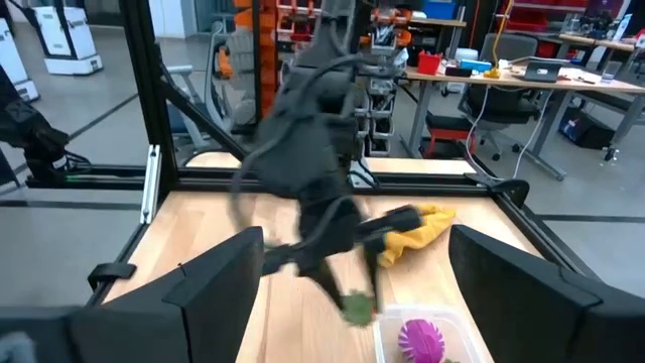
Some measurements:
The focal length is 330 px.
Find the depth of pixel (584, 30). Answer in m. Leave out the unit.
3.44

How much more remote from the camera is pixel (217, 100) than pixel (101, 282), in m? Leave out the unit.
1.96

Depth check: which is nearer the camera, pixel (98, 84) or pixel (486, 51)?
pixel (486, 51)

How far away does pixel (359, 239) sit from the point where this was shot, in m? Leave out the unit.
0.32

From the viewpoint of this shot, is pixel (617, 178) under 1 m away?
Nope

